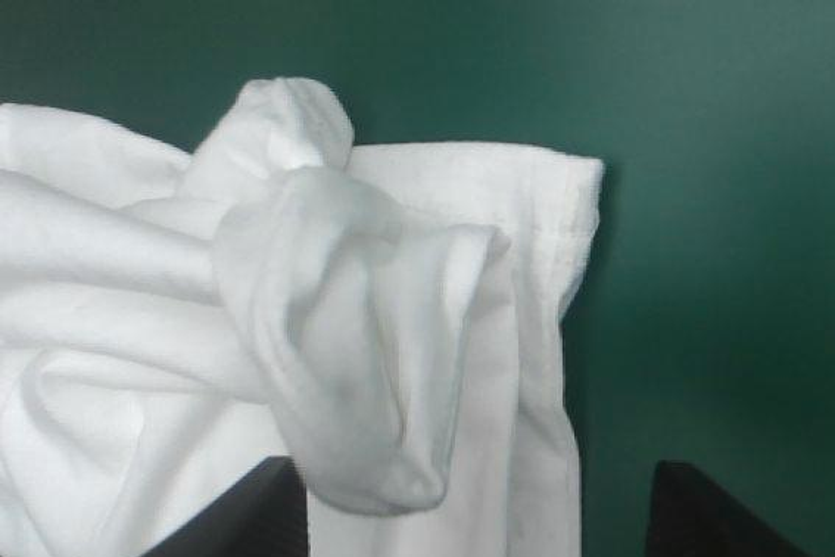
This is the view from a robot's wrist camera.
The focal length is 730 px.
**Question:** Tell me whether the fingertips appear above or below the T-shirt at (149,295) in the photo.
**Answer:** below

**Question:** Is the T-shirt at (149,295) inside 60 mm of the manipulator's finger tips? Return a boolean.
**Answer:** false

